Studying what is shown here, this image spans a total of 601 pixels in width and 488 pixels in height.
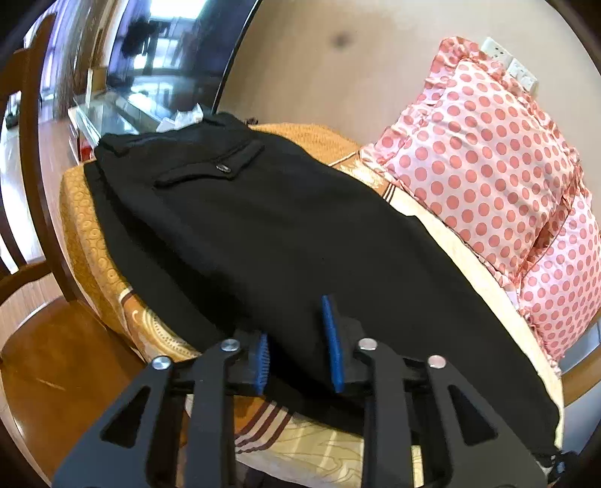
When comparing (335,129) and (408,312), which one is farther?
(335,129)

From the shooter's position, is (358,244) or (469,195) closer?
(358,244)

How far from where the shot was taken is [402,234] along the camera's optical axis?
0.703ft

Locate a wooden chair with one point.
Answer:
(34, 188)

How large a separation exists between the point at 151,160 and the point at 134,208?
0.056 metres

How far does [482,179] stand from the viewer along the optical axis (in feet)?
1.133

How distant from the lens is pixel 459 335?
0.555ft

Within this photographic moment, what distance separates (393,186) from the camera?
1.365 ft

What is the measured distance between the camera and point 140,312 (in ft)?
0.321

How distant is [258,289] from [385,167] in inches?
17.57

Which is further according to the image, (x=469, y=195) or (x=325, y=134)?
(x=325, y=134)

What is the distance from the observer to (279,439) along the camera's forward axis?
0.083m

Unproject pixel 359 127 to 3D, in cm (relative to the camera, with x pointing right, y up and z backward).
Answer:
(15.9, 31.7, -54.6)

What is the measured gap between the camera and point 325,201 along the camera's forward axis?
0.195 m

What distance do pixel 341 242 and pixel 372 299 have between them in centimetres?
4.8

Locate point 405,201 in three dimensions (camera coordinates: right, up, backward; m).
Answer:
(0.193, 0.082, -0.387)

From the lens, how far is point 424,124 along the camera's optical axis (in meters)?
0.391

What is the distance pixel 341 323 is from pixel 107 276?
13.3 centimetres
